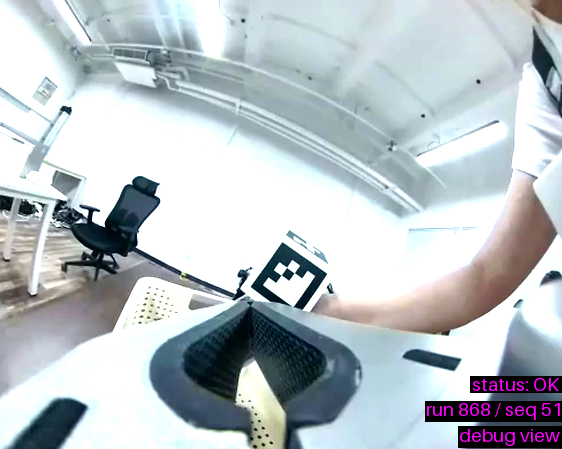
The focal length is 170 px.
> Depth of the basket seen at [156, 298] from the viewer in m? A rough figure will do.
Depth: 0.2 meters.
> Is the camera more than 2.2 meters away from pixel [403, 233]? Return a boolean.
True
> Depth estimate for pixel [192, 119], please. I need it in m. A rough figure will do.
That's 2.5 meters.
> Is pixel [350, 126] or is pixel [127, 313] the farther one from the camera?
Looks like pixel [350, 126].
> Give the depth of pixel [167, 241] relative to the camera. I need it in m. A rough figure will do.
The depth is 2.3 meters.
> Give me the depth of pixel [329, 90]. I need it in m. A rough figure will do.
That's 2.5 meters.
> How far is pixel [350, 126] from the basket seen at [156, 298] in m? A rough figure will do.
That's roughly 3.4 meters.
